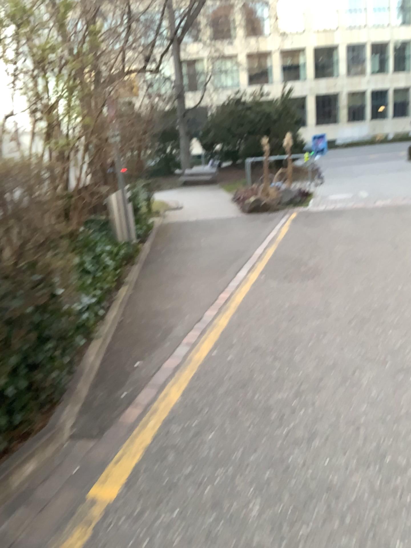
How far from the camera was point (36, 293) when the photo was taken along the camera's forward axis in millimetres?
2527

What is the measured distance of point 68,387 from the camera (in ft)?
9.66

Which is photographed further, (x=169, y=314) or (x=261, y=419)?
(x=169, y=314)

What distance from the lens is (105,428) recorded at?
266 centimetres

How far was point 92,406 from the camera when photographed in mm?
2877

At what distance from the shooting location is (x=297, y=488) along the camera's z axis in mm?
2029

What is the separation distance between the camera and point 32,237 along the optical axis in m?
2.41

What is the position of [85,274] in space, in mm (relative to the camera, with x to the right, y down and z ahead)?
(-1248, 63, 4809)

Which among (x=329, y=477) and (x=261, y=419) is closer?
(x=329, y=477)

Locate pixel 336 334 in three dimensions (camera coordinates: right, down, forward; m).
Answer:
(1.06, 0.53, 3.69)

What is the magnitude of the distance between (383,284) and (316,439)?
281 centimetres

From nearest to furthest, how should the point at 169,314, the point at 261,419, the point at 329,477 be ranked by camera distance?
the point at 329,477
the point at 261,419
the point at 169,314

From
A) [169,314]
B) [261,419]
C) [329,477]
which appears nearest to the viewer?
[329,477]

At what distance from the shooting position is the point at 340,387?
2.84m

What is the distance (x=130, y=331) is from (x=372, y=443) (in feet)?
7.76

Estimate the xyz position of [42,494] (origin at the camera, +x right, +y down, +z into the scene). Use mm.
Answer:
(-758, 1061, 2146)

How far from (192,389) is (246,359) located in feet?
1.79

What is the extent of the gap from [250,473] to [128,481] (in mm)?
584

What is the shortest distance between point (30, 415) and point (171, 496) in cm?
92

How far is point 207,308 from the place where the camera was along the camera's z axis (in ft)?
15.0

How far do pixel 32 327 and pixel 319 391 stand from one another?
173cm

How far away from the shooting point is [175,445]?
96.0 inches
